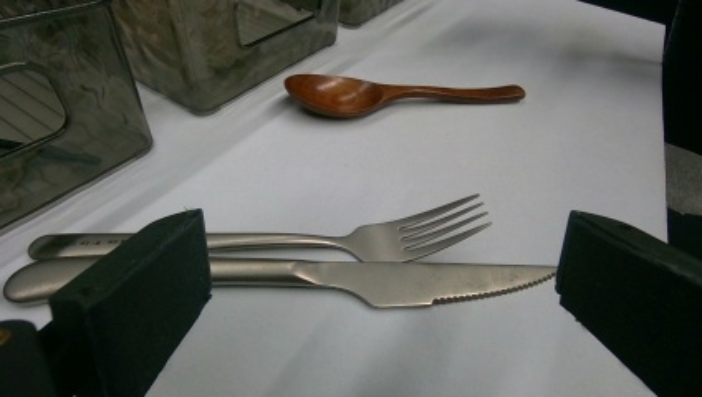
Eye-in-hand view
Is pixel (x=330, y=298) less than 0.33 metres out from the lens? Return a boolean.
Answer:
True
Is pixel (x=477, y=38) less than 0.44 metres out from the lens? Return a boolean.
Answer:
True
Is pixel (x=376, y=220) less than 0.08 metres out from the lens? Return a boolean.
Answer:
False
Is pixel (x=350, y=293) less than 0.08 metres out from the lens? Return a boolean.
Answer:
False
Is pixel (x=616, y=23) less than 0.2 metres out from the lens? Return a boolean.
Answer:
False
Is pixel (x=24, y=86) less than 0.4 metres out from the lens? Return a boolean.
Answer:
True
